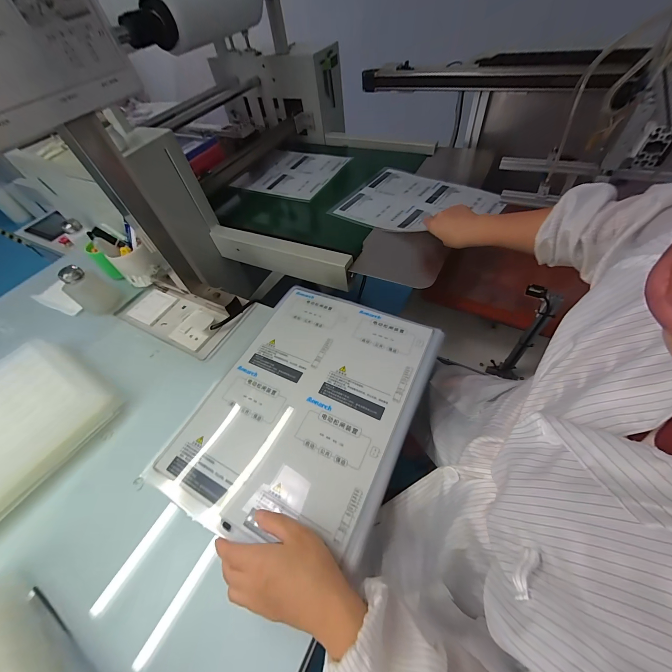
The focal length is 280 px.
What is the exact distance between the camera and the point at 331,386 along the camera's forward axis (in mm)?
420

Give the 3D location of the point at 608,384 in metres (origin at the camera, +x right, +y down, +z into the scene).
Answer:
(0.170, 0.030, 0.176)

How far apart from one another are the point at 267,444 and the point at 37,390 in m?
0.44

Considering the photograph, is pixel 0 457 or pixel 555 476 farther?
pixel 0 457

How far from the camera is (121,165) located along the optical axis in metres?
0.45

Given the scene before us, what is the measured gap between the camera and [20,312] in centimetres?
70.7

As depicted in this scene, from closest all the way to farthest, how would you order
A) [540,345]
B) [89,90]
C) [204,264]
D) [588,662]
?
1. [588,662]
2. [89,90]
3. [540,345]
4. [204,264]

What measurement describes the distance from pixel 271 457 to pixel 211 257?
64.5cm

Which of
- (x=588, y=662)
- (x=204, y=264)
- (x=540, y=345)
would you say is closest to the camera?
(x=588, y=662)

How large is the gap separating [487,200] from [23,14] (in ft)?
2.78

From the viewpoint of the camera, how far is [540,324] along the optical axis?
22.38 inches

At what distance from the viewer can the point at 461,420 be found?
1.366ft

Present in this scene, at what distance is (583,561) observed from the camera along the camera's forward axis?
6.03 inches

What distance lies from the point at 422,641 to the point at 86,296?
0.83 meters

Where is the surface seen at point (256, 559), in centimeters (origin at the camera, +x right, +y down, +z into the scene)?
(-7.8, 22.1, 28.0)

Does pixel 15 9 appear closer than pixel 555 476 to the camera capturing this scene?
No

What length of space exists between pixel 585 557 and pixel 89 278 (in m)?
0.89

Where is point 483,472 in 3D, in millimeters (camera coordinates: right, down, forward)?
(155, 144, 298)

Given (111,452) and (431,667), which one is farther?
(111,452)

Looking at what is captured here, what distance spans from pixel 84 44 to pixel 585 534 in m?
0.72

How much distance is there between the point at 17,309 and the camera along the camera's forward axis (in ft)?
2.34

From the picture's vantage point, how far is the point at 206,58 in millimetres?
1098

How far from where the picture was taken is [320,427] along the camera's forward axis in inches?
15.21
